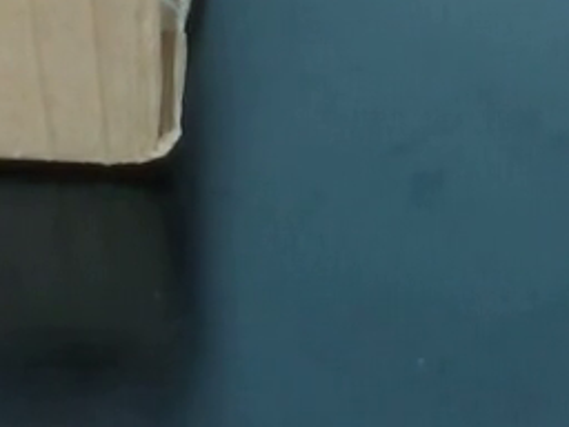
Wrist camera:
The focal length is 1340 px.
In camera coordinates, pixel [496, 32] has a depth of 544 mm.
Pixel [12, 254] sits 438 mm from the camera.
Behind pixel [403, 292], at a greater camera distance, sits pixel [407, 118], by 68 mm.
Checking pixel [445, 70] against pixel [90, 230], the farther from the camera turns out to be pixel [445, 70].
Pixel [116, 147] appears at a camera distance of 471 mm.
Pixel [403, 292] lies at a distance from pixel [12, 254] of about 126 mm.
